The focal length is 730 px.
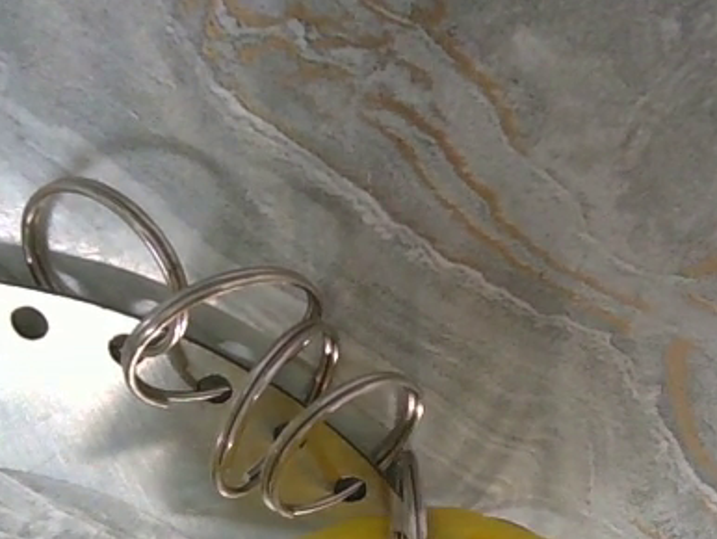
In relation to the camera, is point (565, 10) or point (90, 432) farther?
point (90, 432)

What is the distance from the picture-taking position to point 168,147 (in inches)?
3.28

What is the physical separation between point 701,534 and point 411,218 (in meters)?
0.065

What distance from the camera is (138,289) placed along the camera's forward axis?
90 mm

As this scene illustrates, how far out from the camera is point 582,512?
102 millimetres

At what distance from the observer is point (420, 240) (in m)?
0.087

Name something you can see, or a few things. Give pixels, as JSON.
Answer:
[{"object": "keyring", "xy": [138, 355]}]

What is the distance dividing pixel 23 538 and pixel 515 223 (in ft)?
0.272

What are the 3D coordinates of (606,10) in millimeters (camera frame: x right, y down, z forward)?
(26, -28, 75)

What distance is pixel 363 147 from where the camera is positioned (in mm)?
82

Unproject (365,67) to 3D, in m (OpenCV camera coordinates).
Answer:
(0.001, -0.022, 0.079)

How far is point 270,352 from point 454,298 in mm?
24

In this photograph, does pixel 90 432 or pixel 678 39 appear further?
pixel 90 432

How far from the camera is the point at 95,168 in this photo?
85 mm

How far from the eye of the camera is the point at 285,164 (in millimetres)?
83

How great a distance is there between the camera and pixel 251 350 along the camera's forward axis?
0.093 m

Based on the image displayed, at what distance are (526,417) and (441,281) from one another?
0.92 inches
